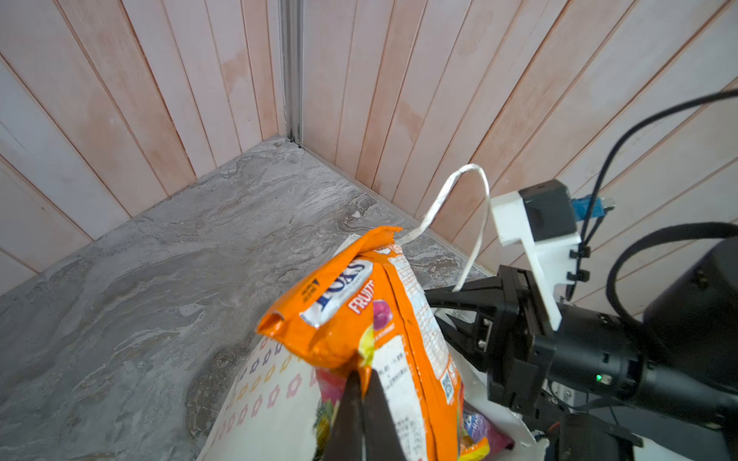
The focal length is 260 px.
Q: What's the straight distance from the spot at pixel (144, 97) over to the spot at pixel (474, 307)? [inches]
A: They're about 21.2in apart.
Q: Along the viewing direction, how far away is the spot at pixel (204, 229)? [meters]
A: Close to 0.490m.
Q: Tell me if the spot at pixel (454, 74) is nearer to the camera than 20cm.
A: nope
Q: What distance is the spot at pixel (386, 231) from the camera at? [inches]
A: Approximately 5.5in.
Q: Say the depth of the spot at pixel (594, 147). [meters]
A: 0.413m from the camera.
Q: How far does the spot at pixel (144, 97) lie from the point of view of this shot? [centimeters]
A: The depth is 40.0cm.
